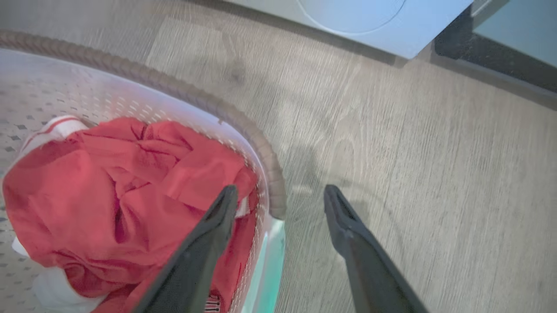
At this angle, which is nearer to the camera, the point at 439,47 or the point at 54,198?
the point at 54,198

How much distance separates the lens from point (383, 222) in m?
0.281

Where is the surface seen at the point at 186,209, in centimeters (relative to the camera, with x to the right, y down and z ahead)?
(-8.3, 5.0, 19.6)

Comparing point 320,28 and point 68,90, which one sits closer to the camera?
point 68,90

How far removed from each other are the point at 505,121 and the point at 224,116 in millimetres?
417

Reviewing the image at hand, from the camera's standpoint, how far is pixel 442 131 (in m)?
0.302

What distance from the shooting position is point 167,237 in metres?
0.198

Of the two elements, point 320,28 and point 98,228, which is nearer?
point 98,228

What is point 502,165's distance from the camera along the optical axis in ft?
0.981

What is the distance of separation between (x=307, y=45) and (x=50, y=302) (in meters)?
0.414

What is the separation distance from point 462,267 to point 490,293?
0.183ft

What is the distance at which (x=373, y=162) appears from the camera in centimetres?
29.2

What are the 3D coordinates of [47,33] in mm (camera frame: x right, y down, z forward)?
(-346, -183, 301)

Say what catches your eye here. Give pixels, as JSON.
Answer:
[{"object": "brown rim band", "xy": [261, 148]}]

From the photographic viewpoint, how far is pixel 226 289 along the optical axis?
20.5 cm

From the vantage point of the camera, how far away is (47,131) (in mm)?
215

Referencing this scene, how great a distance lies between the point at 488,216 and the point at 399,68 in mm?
244

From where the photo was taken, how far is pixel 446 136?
0.301 metres
